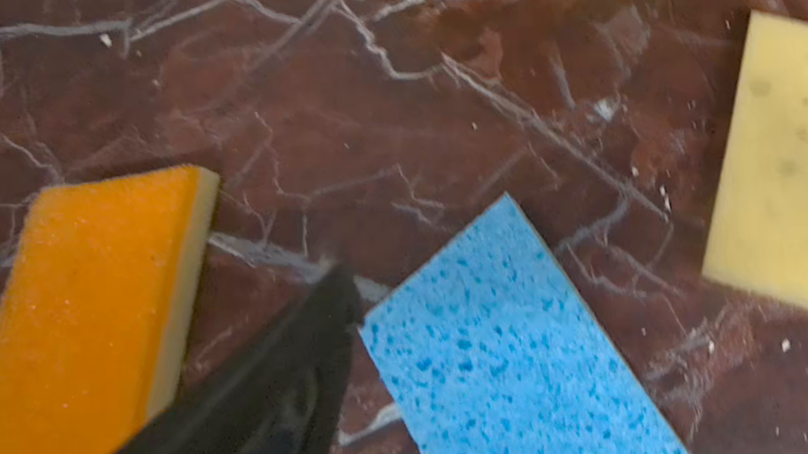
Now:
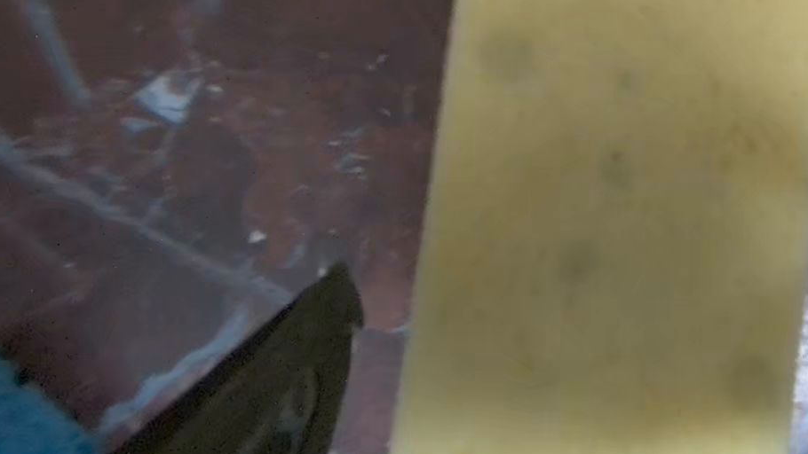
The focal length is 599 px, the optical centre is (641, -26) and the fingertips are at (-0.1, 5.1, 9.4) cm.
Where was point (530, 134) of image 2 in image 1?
[770, 116]
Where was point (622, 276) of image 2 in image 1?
[807, 176]
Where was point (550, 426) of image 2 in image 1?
[777, 233]
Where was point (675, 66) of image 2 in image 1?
out of view
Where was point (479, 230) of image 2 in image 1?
[750, 149]
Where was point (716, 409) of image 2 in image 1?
out of view
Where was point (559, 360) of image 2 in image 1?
[781, 206]
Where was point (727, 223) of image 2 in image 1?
out of view
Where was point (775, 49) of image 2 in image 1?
out of view
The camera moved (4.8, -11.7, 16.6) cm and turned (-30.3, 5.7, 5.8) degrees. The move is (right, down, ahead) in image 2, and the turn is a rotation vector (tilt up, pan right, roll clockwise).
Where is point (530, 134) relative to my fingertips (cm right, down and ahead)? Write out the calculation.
Match in image 1: (770, 116)
Lens distortion: small
Without the rotation = (770, 116) rotated by (30.3, -5.7, -5.8) degrees = (707, -219)
Parallax in y = -219 - 134 = -353 px
Pixels from centre = -219 - (-26) = -193 px
Depth = (focal length · move down - pixels from centre · move ahead) / parallax = (599 · (-11.7) - (-193) · 16.6) / (-353) = (-7008.3 - (-3203.8)) / (-353) = -3804.5 / (-353) = 10.8 cm
Right of the camera ≈ -2.0 cm
Down from the camera ≈ 2.7 cm
Offset = (right, down, depth) - fingertips = (-2.0, 2.7, 10.8) - (-0.1, 5.1, 9.4) = (-1.9, -2.4, 1.4) cm
Would the fingertips close on that exact spot? no
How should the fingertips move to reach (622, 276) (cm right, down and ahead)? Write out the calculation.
Match in image 1: (807, 176)
Lens distortion: small
Without the rotation = (807, 176) rotated by (30.3, -5.7, -5.8) degrees = (742, -164)
Parallax in y = -164 - 276 = -440 px
Pixels from centre = -164 - (-26) = -138 px
Depth = (focal length · move down - pixels from centre · move ahead) / parallax = (599 · (-11.7) - (-138) · 16.6) / (-440) = (-7008.3 - (-2290.8)) / (-440) = -4717.5 / (-440) = 10.7 cm
Right of the camera ≈ -0.3 cm
Down from the camera ≈ 5.1 cm
Offset = (right, down, depth) - fingertips = (-0.3, 5.1, 10.7) - (-0.1, 5.1, 9.4) = (-0.2, 0.0, 1.3) cm
Would the fingertips close on that exact spot? maybe
